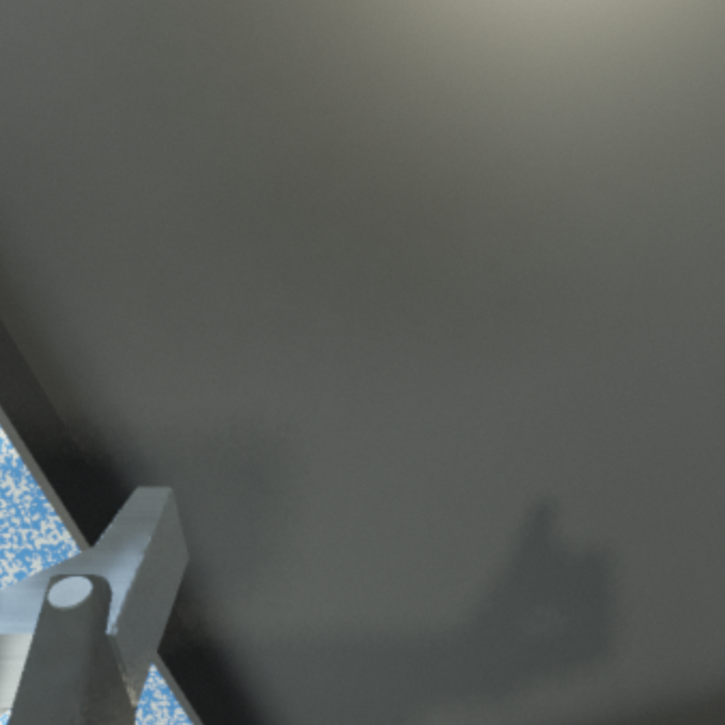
### What's the camera-distance offset of point 519,603 beyond the tray at 437,269? Answer in a sentence.
Along the optical axis, point 519,603 is offset behind the tray at 437,269 by 3.0 centimetres.

### depth from camera for point 13,89
Answer in a sentence.
Point 13,89 has a depth from the camera of 16.1 centimetres.

### Depth reading at point 599,405? Answer in a sentence.
In this image, the depth of point 599,405 is roughly 18.0 centimetres.

